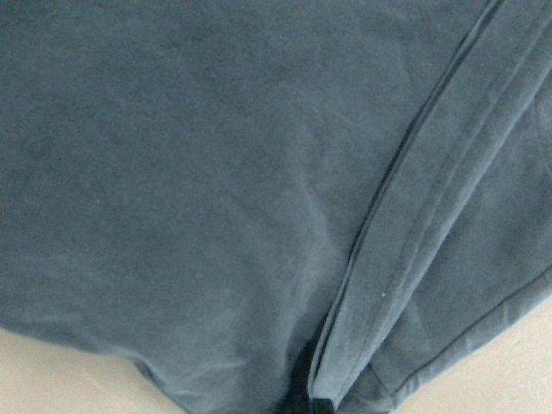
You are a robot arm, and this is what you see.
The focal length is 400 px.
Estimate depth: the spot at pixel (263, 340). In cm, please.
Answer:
approximately 15.0 cm
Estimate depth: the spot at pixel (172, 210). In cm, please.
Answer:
approximately 14.1 cm
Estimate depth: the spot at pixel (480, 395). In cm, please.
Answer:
approximately 19.5 cm
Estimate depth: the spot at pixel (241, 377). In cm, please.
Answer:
approximately 15.1 cm
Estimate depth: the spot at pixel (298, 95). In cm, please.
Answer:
approximately 15.6 cm
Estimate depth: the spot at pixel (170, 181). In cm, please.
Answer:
approximately 14.1 cm
